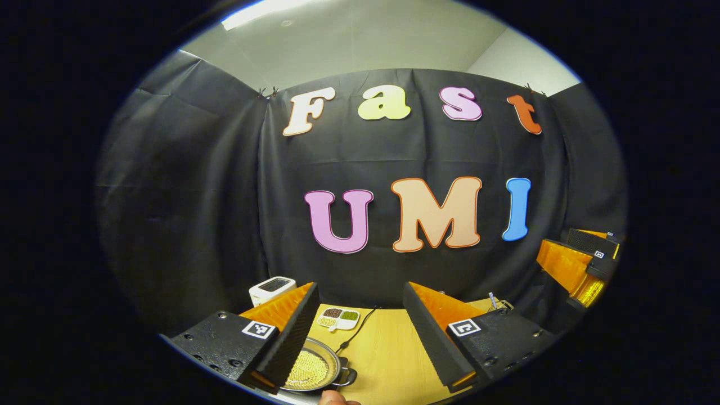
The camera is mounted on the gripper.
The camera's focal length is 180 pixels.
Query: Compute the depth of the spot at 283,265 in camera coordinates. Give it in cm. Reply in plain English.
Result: From the lens, the spot at 283,265 is about 78.2 centimetres away.
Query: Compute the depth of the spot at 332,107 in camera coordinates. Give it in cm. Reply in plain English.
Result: From the lens, the spot at 332,107 is about 72.2 centimetres away.
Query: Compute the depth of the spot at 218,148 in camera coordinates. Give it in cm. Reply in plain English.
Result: From the lens, the spot at 218,148 is about 57.4 centimetres away.
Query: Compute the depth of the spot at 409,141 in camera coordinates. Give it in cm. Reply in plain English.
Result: From the lens, the spot at 409,141 is about 64.6 centimetres away.
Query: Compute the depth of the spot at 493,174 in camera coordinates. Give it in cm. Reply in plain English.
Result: From the lens, the spot at 493,174 is about 57.2 centimetres away.
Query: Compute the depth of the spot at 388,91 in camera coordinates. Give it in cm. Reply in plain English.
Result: From the lens, the spot at 388,91 is about 66.4 centimetres away.
